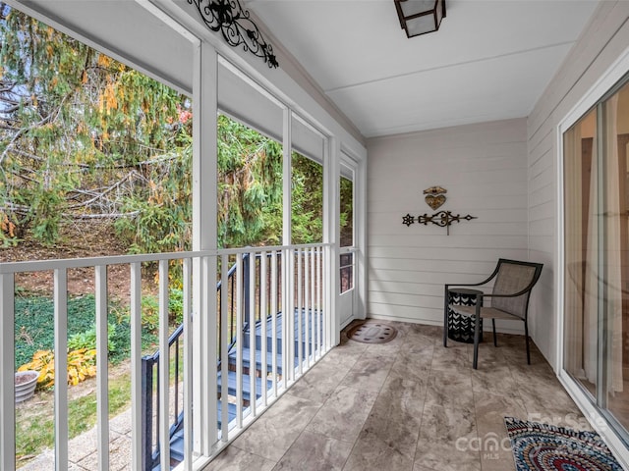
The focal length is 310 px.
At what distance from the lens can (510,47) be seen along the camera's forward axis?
2.25 m

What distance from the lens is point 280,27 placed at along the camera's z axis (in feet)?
6.72

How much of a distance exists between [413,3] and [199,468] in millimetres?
2672

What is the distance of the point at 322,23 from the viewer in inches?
79.0

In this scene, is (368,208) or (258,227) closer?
(258,227)

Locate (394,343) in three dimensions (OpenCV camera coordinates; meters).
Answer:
(0.83, 1.12, 3.24)

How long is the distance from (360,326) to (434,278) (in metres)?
1.11

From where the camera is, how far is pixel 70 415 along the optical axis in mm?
1499

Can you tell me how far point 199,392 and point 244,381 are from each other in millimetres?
1357

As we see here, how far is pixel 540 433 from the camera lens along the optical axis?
5.85ft

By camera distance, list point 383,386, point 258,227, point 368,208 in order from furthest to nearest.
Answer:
point 368,208 > point 258,227 > point 383,386

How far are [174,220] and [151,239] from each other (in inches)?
7.0

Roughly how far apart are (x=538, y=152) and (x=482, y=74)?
108 centimetres

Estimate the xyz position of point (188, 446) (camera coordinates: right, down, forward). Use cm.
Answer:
(-59, 98, 146)

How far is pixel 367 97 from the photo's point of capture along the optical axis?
308 centimetres

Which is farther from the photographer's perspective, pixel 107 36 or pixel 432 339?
pixel 432 339

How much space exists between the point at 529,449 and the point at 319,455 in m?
1.10

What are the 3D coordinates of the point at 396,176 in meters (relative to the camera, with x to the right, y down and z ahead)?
(1.08, -0.78, 4.12)

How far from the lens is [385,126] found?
3822 mm

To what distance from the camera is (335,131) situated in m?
3.11

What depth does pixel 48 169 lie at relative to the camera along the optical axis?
4.17 ft

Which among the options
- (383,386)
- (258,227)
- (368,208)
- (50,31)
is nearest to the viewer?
(50,31)

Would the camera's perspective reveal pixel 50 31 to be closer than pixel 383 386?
Yes
